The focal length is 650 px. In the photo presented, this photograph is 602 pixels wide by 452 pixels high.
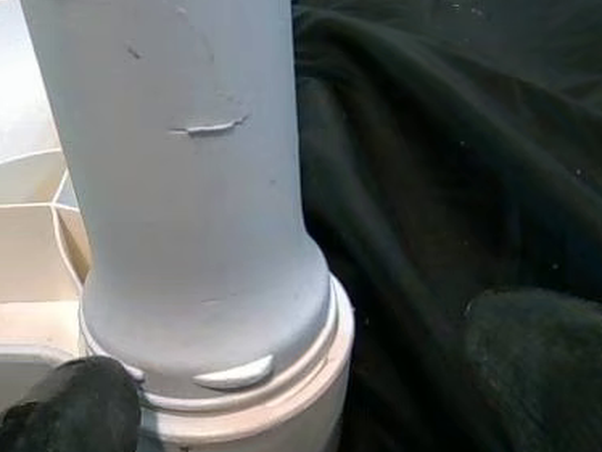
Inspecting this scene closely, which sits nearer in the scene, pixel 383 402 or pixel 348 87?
pixel 383 402

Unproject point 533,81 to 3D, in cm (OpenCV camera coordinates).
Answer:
(10.4, -6.5, 31.2)

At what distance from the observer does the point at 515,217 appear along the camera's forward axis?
0.753 ft

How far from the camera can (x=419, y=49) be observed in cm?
32.9

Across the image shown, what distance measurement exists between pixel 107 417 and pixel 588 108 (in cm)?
27.1

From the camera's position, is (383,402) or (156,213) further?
(383,402)

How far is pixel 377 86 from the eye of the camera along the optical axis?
1.024ft

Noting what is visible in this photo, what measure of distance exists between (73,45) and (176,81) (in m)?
0.014

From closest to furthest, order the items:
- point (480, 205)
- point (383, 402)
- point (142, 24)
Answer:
1. point (142, 24)
2. point (383, 402)
3. point (480, 205)

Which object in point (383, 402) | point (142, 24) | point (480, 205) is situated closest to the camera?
point (142, 24)

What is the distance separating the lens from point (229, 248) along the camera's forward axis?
10.2 centimetres

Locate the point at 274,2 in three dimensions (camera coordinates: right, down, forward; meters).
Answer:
(-0.004, -0.029, 0.088)

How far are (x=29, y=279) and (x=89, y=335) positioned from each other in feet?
0.227

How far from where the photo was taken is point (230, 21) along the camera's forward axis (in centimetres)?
8.5

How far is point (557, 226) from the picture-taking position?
0.225m

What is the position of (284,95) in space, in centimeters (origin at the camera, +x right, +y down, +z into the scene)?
(-0.3, -1.9, 9.6)

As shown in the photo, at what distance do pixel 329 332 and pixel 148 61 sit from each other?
0.207 feet

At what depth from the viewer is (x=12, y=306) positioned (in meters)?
0.184

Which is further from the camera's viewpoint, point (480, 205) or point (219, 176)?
point (480, 205)

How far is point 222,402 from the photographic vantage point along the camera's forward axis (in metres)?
0.113

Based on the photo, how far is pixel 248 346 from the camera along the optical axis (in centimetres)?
11.1

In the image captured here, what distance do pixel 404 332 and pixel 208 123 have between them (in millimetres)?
109
